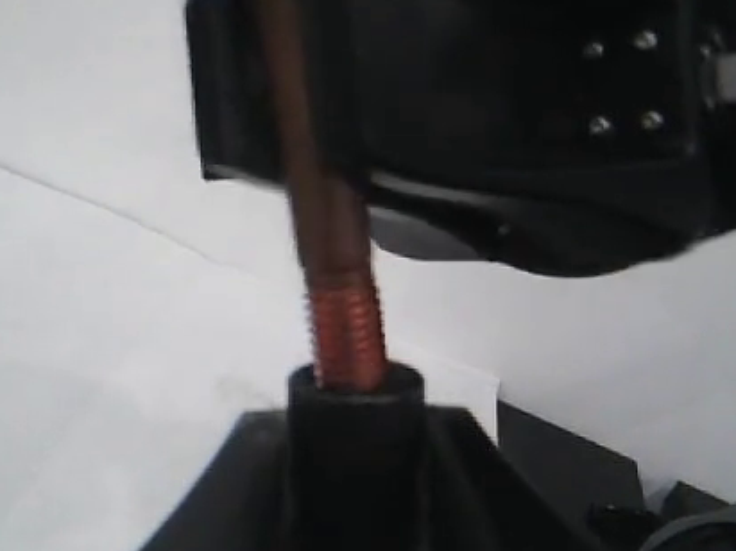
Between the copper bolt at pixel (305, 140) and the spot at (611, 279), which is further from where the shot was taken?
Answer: Between the spot at (611, 279) and the copper bolt at pixel (305, 140), the object deeper in the scene is the spot at (611, 279).
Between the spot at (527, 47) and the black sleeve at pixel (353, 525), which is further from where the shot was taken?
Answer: Between the black sleeve at pixel (353, 525) and the spot at (527, 47), the object deeper in the scene is the spot at (527, 47).
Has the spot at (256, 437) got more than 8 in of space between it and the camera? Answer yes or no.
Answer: No
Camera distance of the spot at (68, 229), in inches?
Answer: Along the camera's viewing axis, the spot at (68, 229) is 28.8 in out.
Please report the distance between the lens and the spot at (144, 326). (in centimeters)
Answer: From the viewpoint of this photo, the spot at (144, 326) is 66.2 cm away.
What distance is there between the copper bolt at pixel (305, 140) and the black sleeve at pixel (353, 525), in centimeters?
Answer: From the copper bolt at pixel (305, 140) to the black sleeve at pixel (353, 525) it is 4.5 cm.
